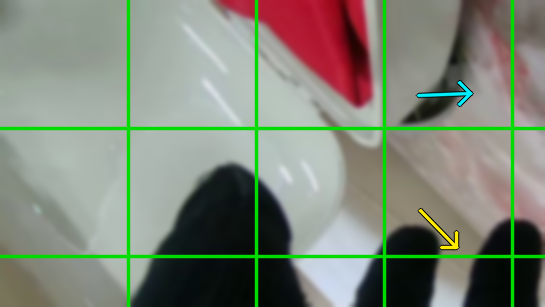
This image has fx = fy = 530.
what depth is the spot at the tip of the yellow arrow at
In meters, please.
0.459
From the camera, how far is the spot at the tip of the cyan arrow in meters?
0.270
